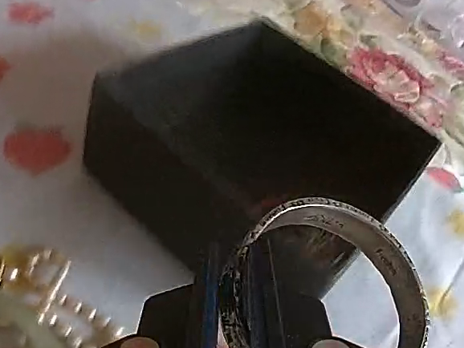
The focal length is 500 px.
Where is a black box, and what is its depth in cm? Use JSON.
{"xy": [202, 135], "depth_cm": 27.8}
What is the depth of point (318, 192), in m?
0.271
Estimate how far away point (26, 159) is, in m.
0.231
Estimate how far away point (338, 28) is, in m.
1.127
